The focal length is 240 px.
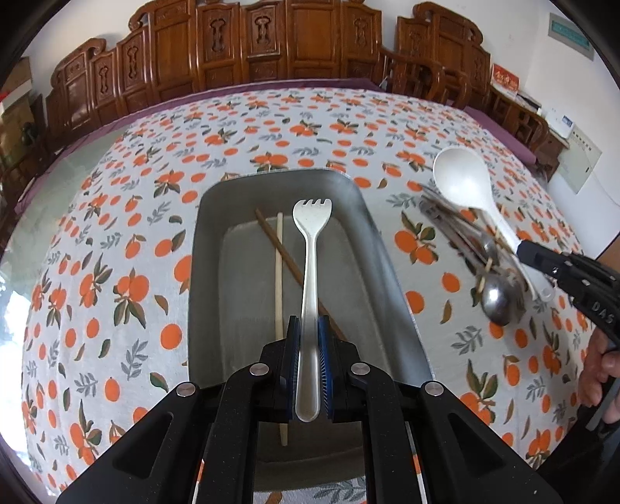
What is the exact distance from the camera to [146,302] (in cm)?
17.3

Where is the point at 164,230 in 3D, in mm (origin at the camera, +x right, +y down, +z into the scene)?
(-154, -35, 218)

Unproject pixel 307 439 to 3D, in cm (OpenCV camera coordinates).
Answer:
(-0.1, 11.6, 12.6)

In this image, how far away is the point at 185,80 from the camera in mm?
806

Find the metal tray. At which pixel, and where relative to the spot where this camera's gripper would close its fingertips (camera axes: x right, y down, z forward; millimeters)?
[372, 233], offset (45, -56, 33)

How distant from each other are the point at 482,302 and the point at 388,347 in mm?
112

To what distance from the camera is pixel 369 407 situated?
0.062 meters

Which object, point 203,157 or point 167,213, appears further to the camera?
point 203,157

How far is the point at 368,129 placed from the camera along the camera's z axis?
354 mm

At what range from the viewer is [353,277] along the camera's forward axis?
0.194 meters

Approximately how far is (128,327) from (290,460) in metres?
0.169

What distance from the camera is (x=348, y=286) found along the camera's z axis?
0.190 m

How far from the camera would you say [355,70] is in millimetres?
907

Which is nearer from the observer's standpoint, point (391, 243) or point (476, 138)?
point (391, 243)

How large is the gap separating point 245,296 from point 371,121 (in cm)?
38.6

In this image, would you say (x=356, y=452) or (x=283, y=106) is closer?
(x=356, y=452)

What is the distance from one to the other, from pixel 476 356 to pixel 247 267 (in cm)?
21.3

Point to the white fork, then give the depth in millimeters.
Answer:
(310, 248), 156 millimeters

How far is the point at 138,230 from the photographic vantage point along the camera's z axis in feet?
0.717
